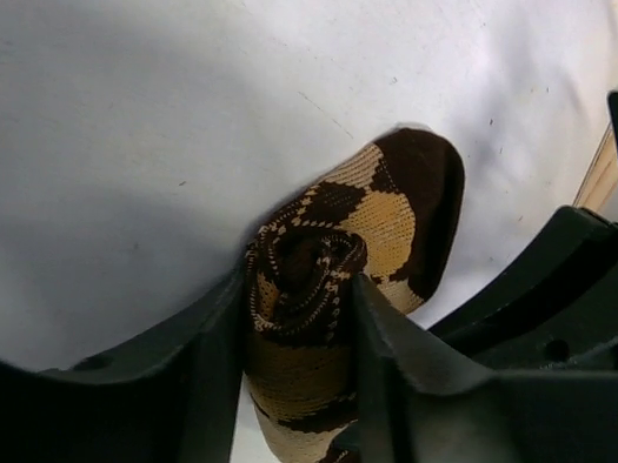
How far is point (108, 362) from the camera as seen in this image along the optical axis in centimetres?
7.6

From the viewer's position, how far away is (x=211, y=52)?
0.381ft

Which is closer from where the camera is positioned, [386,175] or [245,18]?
[245,18]

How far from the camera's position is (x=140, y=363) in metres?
0.075

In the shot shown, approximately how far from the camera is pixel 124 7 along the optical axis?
0.099 m

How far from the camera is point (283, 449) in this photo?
15.6 centimetres

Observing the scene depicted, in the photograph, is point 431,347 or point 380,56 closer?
point 431,347

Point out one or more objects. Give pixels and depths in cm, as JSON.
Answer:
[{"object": "partly rolled sock", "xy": [403, 212], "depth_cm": 17.4}]

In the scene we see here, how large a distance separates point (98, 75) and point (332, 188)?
8.1 cm

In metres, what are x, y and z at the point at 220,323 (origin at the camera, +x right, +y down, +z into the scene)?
(-0.020, 0.020, 0.103)

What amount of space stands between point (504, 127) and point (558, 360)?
0.140 meters

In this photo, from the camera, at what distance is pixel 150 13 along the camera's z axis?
4.05 inches

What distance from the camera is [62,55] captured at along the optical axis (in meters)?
0.095

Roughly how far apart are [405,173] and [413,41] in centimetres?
4.9

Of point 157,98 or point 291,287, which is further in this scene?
point 291,287

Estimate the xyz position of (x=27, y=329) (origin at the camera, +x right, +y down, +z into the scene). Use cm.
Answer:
(-6.7, 2.3, 11.0)

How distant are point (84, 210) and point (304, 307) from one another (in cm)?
6.4

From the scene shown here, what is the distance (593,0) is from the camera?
266 mm
